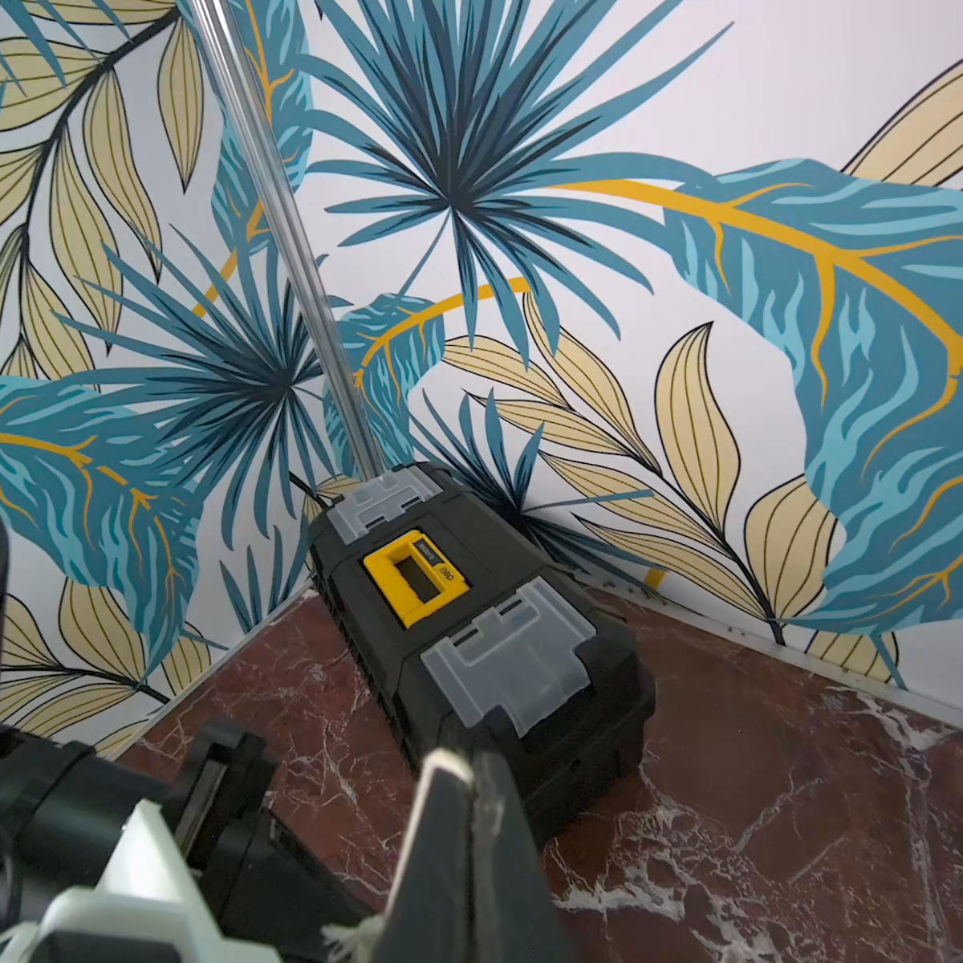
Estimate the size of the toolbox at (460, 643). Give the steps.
True span: about 42.1 cm
Edge pixels: (315, 518), (616, 778)
Apparent span = sqrt((616 - 315)^2 + (778 - 518)^2) = 398 px
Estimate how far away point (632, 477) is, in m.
0.64
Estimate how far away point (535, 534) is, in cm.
80.8
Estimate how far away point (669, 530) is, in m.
0.65
